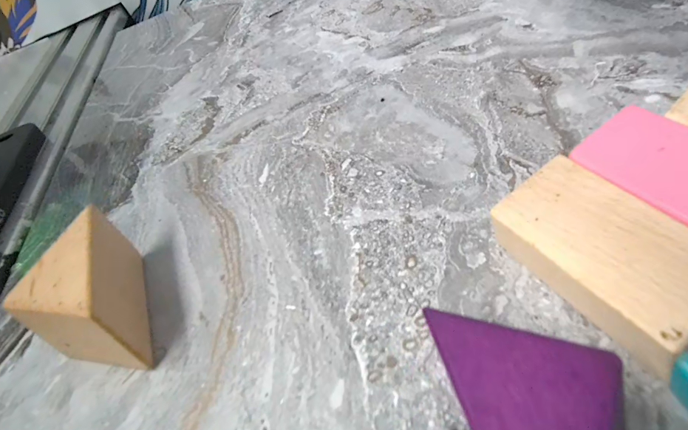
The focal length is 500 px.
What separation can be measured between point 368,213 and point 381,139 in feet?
0.13

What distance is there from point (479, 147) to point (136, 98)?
23.5 centimetres

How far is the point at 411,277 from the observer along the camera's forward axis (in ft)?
0.48

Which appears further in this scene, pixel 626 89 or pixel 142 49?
pixel 142 49

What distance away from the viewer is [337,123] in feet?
0.72

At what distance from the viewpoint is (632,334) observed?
10.0 centimetres

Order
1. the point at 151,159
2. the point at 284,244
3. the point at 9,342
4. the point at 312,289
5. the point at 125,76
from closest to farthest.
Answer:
the point at 312,289 → the point at 284,244 → the point at 9,342 → the point at 151,159 → the point at 125,76

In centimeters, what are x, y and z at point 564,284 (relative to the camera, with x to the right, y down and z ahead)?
(5.5, 1.6, 11.7)

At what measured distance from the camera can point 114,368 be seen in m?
0.18

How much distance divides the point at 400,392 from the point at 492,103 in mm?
112

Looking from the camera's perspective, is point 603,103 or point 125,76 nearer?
point 603,103

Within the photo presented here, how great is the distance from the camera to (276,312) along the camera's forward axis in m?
0.16

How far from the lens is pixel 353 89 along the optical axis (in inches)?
9.24

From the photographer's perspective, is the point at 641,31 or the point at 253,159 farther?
the point at 253,159

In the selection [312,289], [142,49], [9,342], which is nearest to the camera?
[312,289]

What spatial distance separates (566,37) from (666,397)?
0.15 metres

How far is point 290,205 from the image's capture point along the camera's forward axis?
0.20 m

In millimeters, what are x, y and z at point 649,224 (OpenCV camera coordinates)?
(74, 2, 109)

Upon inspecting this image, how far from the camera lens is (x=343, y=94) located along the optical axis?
0.24 meters

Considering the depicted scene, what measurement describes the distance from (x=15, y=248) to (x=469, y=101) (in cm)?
21.1

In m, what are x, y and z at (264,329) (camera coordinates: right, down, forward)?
(-0.022, 0.032, 0.158)

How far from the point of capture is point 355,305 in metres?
0.15

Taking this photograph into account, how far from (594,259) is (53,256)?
16.3 centimetres
